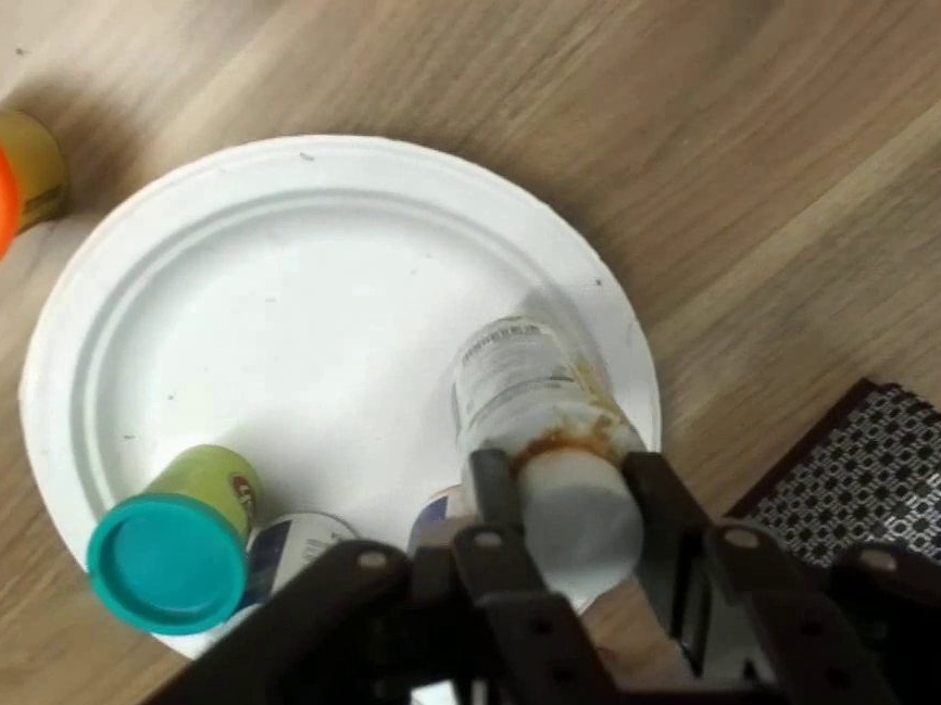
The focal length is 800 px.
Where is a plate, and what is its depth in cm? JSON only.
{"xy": [274, 294], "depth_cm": 27.3}
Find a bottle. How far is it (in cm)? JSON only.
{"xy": [535, 405], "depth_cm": 17.5}
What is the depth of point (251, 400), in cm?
28.9
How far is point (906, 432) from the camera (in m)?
0.248
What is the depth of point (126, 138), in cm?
25.5
